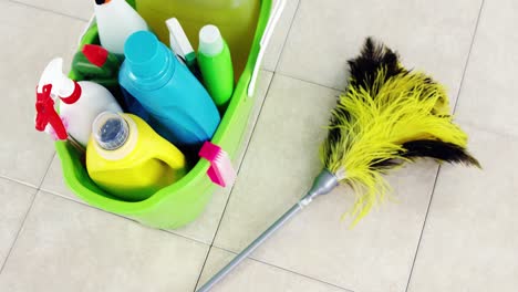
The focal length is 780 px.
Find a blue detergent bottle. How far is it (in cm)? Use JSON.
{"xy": [167, 92], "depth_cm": 115.1}
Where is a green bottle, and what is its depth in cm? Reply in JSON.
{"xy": [216, 65], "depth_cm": 121.1}
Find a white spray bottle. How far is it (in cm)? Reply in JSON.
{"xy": [70, 104], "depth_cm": 117.6}
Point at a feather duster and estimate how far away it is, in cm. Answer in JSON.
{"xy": [389, 126], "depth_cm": 147.9}
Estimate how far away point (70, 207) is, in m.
1.580
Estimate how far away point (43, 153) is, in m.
1.621
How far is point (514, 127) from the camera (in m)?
1.594
